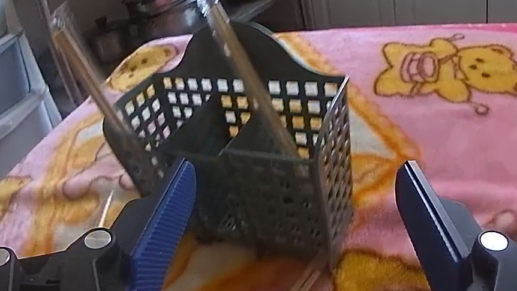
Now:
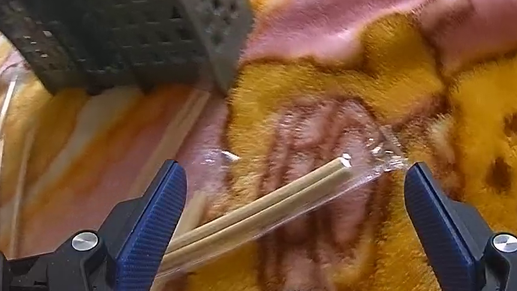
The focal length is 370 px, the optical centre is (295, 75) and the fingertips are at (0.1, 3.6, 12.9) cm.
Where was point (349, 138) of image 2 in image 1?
out of view
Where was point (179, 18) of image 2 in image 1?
[315, 217]
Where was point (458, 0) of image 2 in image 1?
[510, 223]
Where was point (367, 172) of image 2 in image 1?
out of view
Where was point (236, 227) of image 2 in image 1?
out of view
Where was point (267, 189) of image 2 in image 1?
out of view
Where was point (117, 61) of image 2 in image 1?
[240, 226]
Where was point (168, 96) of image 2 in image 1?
[282, 266]
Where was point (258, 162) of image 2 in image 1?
out of view
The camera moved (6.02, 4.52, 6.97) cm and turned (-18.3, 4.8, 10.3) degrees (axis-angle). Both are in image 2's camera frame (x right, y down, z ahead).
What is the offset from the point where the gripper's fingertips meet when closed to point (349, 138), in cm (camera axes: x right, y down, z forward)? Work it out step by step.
Same point in image 1: out of view, so can't triangulate
Depth ≈ 16.2 cm
Right of the camera = (x − centre x) × depth / focal length = (349 − 295) × 16.2 / 370 = 2.4 cm
Down from the camera = (y − centre y) × depth / focal length = (138 − 75) × 16.2 / 370 = 2.8 cm
Offset = (right, down, depth) − fingertips = (2.4, 2.8, 16.2) − (0.1, 3.6, 12.9) = (2.3, -0.8, 3.3) cm
Between the fingers? no
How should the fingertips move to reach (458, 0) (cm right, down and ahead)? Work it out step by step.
Same point in image 1: (510, 223)
Lens distortion: too large to triangulate
Depth ≈ 18.3 cm
Right of the camera ≈ 8.8 cm
Down from the camera ≈ -4.0 cm
Offset = (right, down, depth) − fingertips = (8.8, -4.0, 18.3) − (0.1, 3.6, 12.9) = (8.7, -7.6, 5.4) cm
Between the fingers? no
